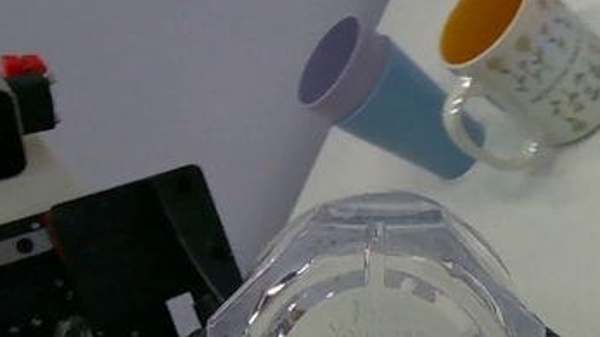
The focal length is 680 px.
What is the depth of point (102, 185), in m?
0.775
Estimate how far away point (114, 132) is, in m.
0.777
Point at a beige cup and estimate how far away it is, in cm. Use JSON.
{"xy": [519, 50], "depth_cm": 45.3}
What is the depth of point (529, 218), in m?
0.527
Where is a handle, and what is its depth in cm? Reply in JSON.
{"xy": [469, 90], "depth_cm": 47.8}
